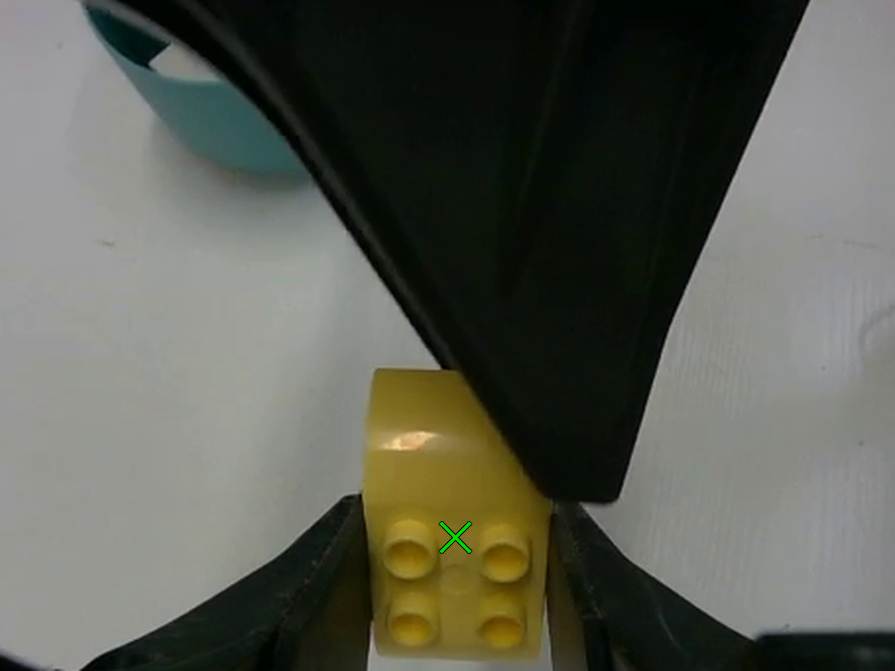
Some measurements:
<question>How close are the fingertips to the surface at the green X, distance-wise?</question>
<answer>The surface at the green X is 0.019 metres away.</answer>
